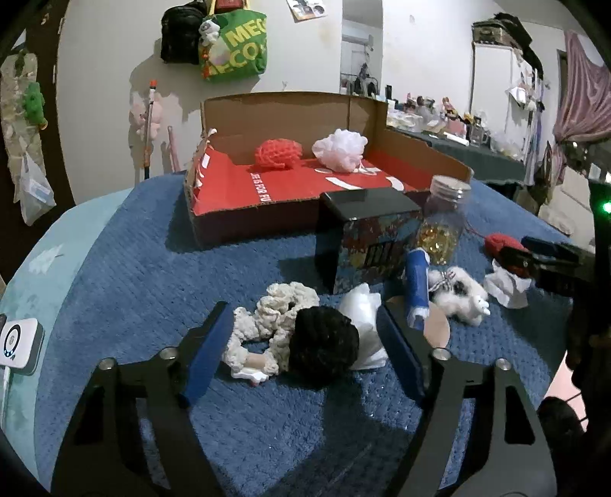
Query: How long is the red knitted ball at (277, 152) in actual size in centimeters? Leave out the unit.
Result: 8.0
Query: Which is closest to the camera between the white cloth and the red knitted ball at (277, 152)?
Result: white cloth
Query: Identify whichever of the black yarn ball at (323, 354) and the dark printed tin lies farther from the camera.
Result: dark printed tin
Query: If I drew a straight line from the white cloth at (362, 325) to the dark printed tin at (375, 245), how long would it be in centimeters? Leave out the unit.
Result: 5.8
